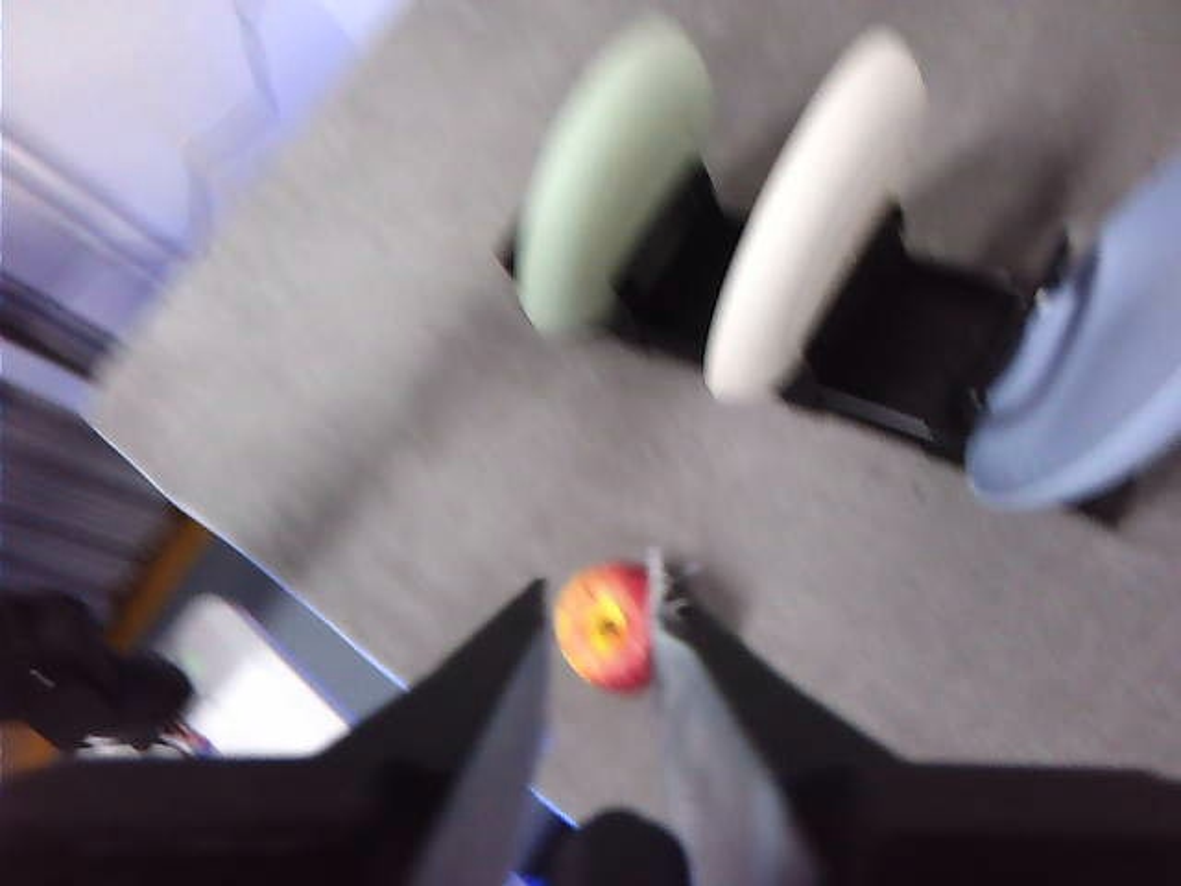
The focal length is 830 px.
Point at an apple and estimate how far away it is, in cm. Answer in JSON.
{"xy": [604, 634], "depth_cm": 44.0}
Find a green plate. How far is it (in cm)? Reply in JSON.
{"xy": [609, 178], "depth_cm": 48.1}
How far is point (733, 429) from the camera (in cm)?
53.0
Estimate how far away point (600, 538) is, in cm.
53.4
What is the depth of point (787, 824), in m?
0.07
